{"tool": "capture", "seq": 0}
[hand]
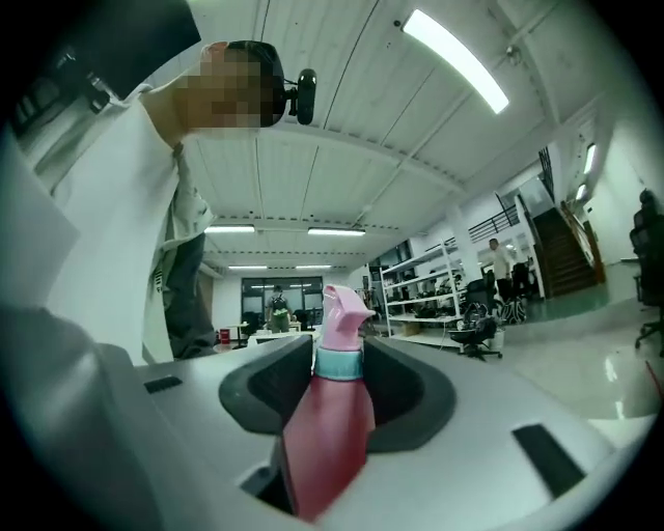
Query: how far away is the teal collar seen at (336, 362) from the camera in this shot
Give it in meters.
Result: 0.09 m.
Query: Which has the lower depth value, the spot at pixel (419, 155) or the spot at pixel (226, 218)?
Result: The spot at pixel (419, 155).
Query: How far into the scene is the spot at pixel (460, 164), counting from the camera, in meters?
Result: 1.88 m.
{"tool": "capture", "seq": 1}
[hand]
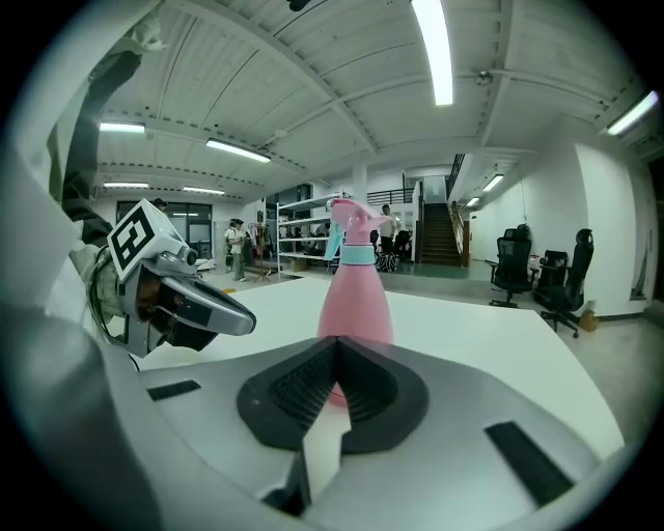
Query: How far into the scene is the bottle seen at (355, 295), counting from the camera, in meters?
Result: 0.11 m.
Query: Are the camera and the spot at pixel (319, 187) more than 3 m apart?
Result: Yes.
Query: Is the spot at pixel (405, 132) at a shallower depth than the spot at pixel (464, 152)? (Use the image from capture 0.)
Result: Yes.
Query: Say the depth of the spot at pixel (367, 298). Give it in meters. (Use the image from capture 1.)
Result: 0.11 m.
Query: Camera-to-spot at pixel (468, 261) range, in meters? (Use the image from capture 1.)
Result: 3.40 m.
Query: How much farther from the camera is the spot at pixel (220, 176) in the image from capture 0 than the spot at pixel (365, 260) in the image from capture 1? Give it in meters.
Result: 1.68 m.
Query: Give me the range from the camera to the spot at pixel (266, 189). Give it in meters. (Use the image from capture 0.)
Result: 2.22 m.
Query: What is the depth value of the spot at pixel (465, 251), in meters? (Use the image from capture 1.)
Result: 3.39 m.
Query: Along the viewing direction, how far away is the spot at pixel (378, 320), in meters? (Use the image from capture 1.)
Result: 0.11 m.
